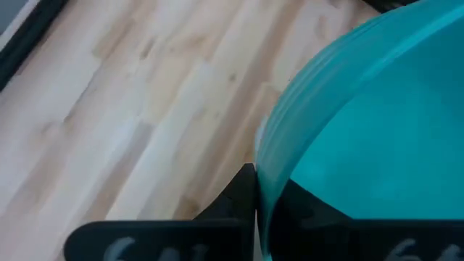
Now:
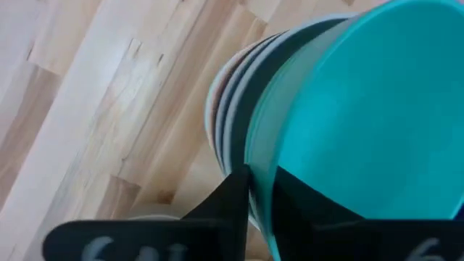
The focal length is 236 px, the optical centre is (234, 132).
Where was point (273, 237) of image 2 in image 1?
on the gripper
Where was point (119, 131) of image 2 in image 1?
[189, 163]
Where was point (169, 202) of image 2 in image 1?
hidden
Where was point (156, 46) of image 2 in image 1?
[215, 107]
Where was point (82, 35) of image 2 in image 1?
[171, 101]
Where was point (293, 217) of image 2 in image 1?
on the gripper
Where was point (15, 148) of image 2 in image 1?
[119, 175]
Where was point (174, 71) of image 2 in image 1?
[225, 122]
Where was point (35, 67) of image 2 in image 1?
[141, 120]
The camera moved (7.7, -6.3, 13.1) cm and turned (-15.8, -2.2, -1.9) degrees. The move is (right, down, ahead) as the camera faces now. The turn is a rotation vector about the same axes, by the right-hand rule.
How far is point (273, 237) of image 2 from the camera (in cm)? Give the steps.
Same point in image 1: it moves with the camera, so can't triangulate
Depth by eye ~ 8.9 cm
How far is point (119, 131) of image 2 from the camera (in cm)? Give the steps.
Same point in image 1: (189, 163)
Lens distortion: small
With the camera's turn undone = (189, 163) rotated by (15.8, 2.2, 1.9) degrees = (198, 96)
Disparity in x = 198 - 119 = 79 px
Pixels from centre = 198 - 234 = -36 px
Depth = (focal length * move right - pixels from centre * move ahead) / disparity = (236 * 7.7 - (-36) * 13.1) / 79 = (1817.2 - (-471.6)) / 79 = 2288.8 / 79 = 29.0 cm
